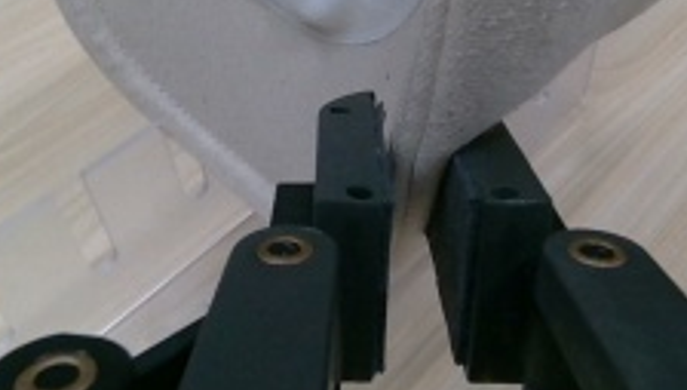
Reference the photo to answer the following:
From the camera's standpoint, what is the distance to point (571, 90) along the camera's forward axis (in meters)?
0.290

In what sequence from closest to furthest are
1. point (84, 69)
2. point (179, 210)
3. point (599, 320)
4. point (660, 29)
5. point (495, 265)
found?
point (599, 320) → point (495, 265) → point (179, 210) → point (660, 29) → point (84, 69)

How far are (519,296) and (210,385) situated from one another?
0.147 feet

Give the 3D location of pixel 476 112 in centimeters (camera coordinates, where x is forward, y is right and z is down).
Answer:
(9.5, 1.9, -1.2)

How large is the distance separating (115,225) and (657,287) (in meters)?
0.183

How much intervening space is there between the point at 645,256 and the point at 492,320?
0.071ft

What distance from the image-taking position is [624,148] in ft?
0.879

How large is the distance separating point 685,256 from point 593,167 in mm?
49

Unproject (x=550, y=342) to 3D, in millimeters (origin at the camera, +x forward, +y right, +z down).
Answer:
(81, 25, 18)

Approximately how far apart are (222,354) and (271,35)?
132 mm

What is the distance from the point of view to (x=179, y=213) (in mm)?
239

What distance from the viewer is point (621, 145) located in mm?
269

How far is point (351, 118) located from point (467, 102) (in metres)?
0.023

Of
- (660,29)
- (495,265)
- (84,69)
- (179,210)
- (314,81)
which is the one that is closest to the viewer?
(495,265)

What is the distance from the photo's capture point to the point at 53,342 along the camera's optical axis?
6.5 cm

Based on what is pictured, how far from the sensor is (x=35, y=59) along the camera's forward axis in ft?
1.130

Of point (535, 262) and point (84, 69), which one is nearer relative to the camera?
point (535, 262)

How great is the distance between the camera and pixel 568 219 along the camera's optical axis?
25.0cm

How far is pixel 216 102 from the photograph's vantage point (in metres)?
0.180

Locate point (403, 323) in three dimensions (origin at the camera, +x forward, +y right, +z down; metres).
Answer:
(0.233, 0.021, 0.044)

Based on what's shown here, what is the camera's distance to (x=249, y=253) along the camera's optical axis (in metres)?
0.076

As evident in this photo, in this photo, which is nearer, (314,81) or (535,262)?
(535,262)
